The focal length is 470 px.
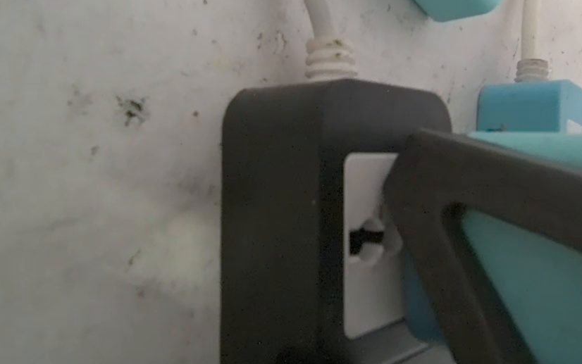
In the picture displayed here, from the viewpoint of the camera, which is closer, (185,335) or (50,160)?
(50,160)

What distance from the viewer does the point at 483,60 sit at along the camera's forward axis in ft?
0.630

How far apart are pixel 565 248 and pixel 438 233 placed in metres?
0.020

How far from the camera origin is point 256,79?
11.6cm

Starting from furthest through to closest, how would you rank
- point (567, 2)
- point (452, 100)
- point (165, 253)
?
point (567, 2)
point (452, 100)
point (165, 253)

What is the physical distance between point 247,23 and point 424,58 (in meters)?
0.077

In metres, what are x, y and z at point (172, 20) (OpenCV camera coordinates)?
(-0.025, -0.033, 0.100)

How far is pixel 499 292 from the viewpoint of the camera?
84mm

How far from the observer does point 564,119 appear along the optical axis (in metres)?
0.169

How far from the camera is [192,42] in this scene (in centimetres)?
10.4

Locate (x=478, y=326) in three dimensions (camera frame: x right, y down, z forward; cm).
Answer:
(3.1, 2.2, 8.0)

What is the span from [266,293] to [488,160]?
1.96 inches

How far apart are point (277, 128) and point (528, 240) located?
50 millimetres

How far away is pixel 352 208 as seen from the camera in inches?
3.74

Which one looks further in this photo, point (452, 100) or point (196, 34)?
point (452, 100)

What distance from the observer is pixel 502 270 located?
0.271ft

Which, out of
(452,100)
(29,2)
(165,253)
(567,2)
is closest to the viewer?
(29,2)

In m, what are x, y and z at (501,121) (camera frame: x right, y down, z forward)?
(0.082, -0.023, 0.181)

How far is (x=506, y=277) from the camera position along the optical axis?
0.082 metres

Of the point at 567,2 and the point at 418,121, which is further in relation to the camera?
the point at 567,2

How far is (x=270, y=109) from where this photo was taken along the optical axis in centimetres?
9.8

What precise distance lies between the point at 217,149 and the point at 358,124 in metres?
0.034

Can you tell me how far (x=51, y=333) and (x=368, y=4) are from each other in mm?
115
